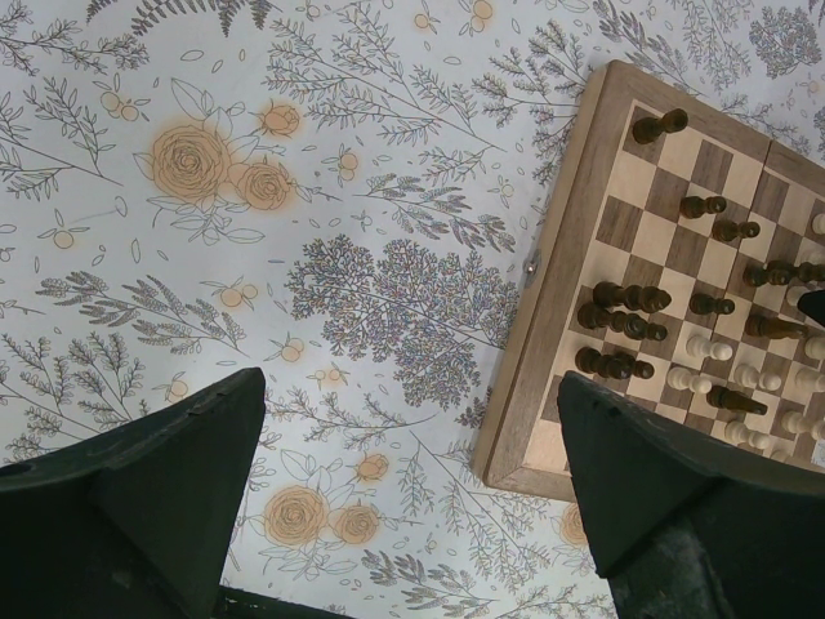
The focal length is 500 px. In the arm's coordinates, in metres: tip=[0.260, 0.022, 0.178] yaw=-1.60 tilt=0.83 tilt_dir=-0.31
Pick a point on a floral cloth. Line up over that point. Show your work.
Floral cloth: at (293, 187)
Spot straight below the gripper: (330, 323)
Gap right in the picture ≈ -0.023 m
Gap up in the picture ≈ 0.080 m
Picture right, in the arm's axes = (cos(yaw), sin(yaw)) = (cos(-1.60), sin(-1.60)) = (-0.029, -1.000)
Picture up, in the arm's axes = (-sin(yaw), cos(yaw)) = (1.000, -0.029)
Move = gap right × picture right + gap up × picture up = -0.023 × (-0.029, -1.000) + 0.080 × (1.000, -0.029) = (0.081, 0.021) m
New position = tip + move = (0.260, 0.022) + (0.081, 0.021) = (0.341, 0.043) m
Distance to move = √(0.081² + 0.021²) = 0.084 m
Lined up to begin with (within 0.02 m)? 0.084 ≥ 0.02, so no
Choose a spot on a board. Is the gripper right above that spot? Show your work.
Board: at (616, 228)
Spot straight below the gripper: (330, 323)
Gap right in the picture ≈ 0.184 m
Gap up in the picture ≈ 0.063 m
Picture right, in the arm's axes = (cos(yaw), sin(yaw)) = (cos(-1.60), sin(-1.60)) = (-0.029, -1.000)
Picture up, in the arm's axes = (-sin(yaw), cos(yaw)) = (1.000, -0.029)
Move = gap right × picture right + gap up × picture up = 0.184 × (-0.029, -1.000) + 0.063 × (1.000, -0.029) = (0.058, -0.186) m
New position = tip + move = (0.260, 0.022) + (0.058, -0.186) = (0.318, -0.164) m
Distance to move = √(0.058² + (-0.186)²) = 0.195 m
Lined up (within 0.02 m)? 0.195 ≥ 0.02, so no
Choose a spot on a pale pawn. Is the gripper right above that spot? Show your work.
Pale pawn: at (683, 379)
Spot straight below the gripper: (330, 323)
Gap right in the picture ≈ 0.247 m
Gap up in the picture ≈ -0.041 m
Picture right, in the arm's axes = (cos(yaw), sin(yaw)) = (cos(-1.60), sin(-1.60)) = (-0.029, -1.000)
Picture up, in the arm's axes = (-sin(yaw), cos(yaw)) = (1.000, -0.029)
Move = gap right × picture right + gap up × picture up = 0.247 × (-0.029, -1.000) + (-0.041) × (1.000, -0.029) = (-0.048, -0.246) m
New position = tip + move = (0.260, 0.022) + (-0.048, -0.246) = (0.212, -0.224) m
Distance to move = √((-0.048)² + (-0.246)²) = 0.251 m
Lined up (within 0.02 m)? 0.251 ≥ 0.02, so no
